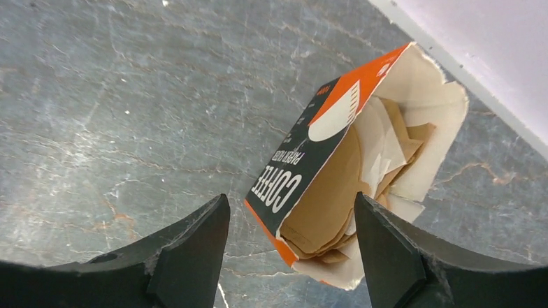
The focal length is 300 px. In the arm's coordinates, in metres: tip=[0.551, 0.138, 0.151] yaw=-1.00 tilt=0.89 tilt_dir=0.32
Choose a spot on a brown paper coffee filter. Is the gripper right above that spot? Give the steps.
Brown paper coffee filter: at (314, 223)
Spot straight below the gripper: (256, 184)
Offset right in the image: about 0.024 m
Offset up in the image: about -0.019 m
Image right, in the arm's axes = (cos(yaw), sin(yaw)) = (cos(-1.00), sin(-1.00)) = (0.540, -0.841)
Image up, in the arm's axes = (-sin(yaw), cos(yaw)) = (0.841, 0.540)
Move = offset right * image right + offset up * image up = 0.024 * (0.540, -0.841) + (-0.019) * (0.841, 0.540) = (-0.003, -0.030) m
New position = tip + move = (0.551, 0.138) + (-0.003, -0.030) = (0.548, 0.108) m
Length of the move = sqrt((-0.003)^2 + (-0.030)^2) = 0.030 m
Lined up (within 0.02 m)? 0.030 >= 0.02, so no
